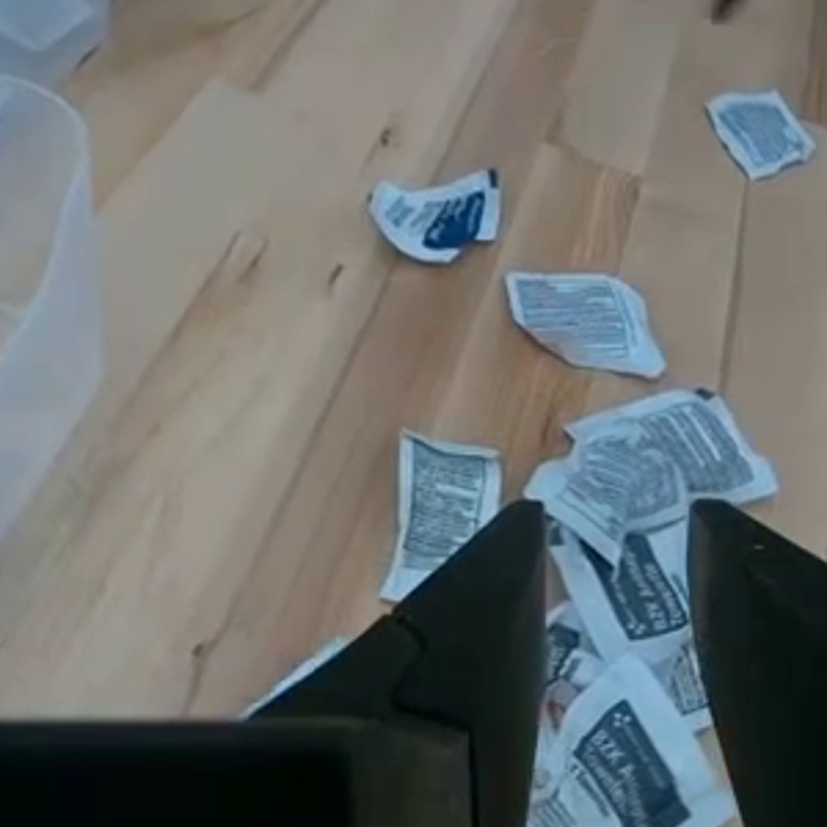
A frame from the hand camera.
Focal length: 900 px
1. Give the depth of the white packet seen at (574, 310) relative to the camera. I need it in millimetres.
Somewhere near 312 mm.
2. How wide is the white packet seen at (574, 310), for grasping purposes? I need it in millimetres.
About 46 mm across.
